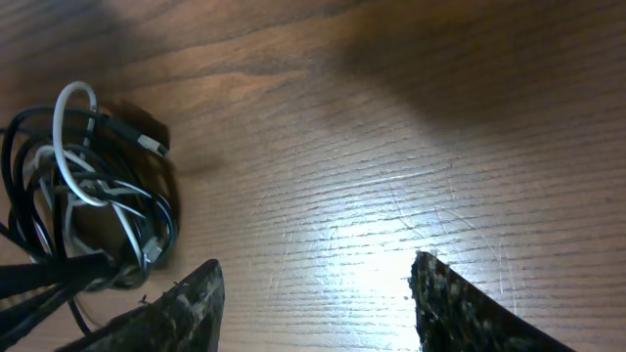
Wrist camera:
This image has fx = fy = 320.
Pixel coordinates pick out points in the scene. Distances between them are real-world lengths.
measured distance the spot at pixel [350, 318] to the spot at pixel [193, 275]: 12.0 cm
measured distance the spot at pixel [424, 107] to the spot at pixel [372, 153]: 3.0 cm
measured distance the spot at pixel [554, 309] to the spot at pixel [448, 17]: 13.5 cm
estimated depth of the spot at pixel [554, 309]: 14.1 cm
